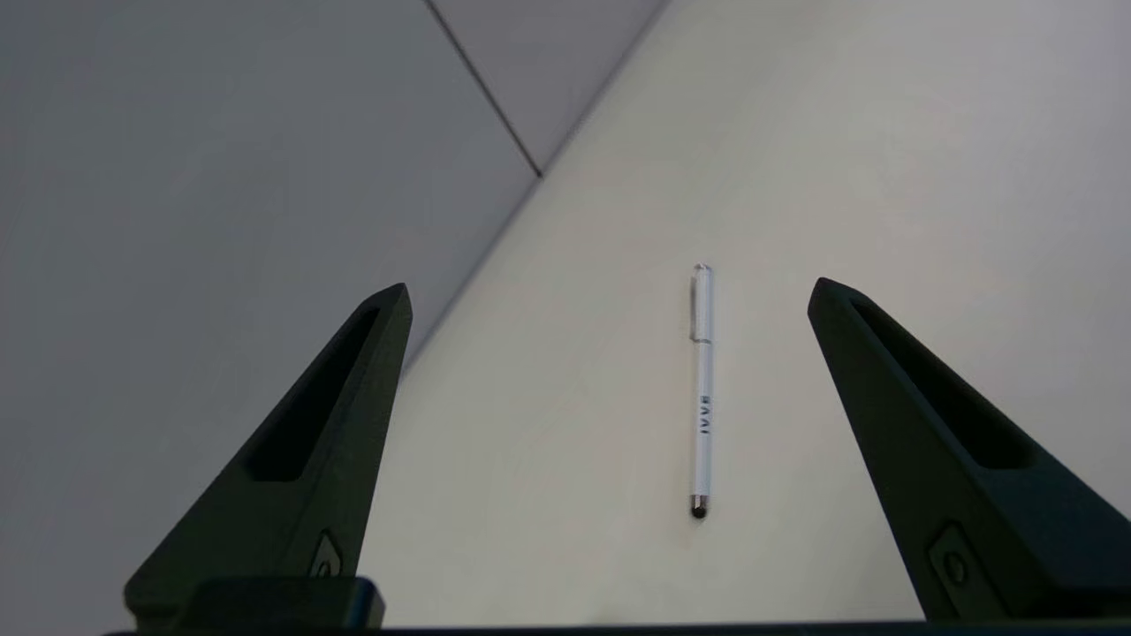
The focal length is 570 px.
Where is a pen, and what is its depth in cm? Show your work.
Position in the image: (703, 389)
Edges: (702, 263), (702, 518)
Span in pixels = 518 − 263 = 255 px
Actual span ≈ 14.8 cm
Depth = focal length × actual span / span in pixels = 570 × 14.8 / 255 = 33.1 cm
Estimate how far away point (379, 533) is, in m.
0.35
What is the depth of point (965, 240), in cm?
30.0
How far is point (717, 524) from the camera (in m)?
0.29
